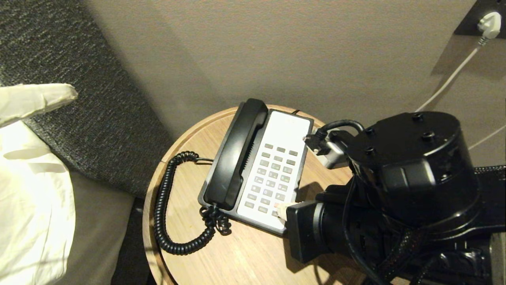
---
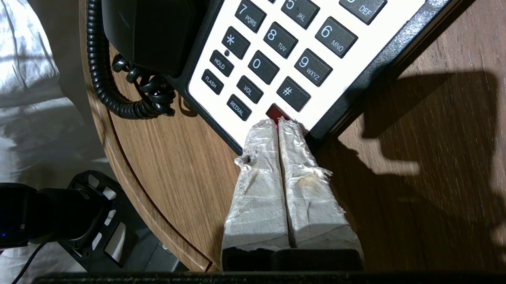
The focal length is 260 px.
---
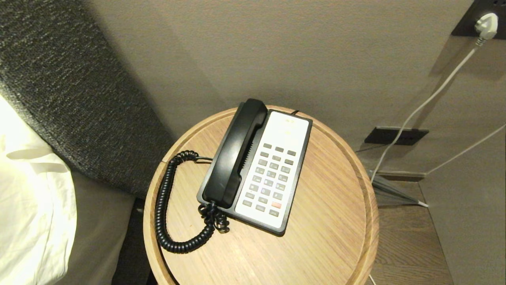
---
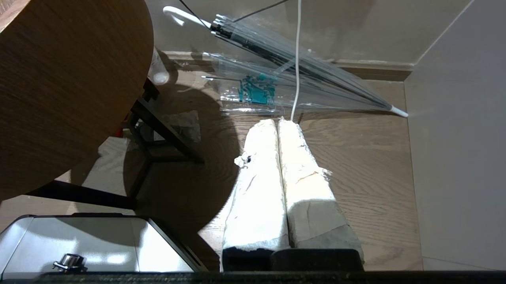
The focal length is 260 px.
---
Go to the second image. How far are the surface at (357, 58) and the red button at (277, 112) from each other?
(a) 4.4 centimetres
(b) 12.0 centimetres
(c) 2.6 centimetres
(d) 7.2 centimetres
(a) 4.4 centimetres
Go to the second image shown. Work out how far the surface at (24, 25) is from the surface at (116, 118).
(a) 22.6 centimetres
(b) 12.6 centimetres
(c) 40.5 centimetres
(a) 22.6 centimetres
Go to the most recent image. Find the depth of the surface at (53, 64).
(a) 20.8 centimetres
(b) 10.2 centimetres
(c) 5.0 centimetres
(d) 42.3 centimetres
(a) 20.8 centimetres
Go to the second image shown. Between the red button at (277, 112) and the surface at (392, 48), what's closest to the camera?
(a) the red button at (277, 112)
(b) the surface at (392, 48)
(b) the surface at (392, 48)
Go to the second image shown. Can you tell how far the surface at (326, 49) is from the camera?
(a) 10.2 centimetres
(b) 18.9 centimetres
(a) 10.2 centimetres
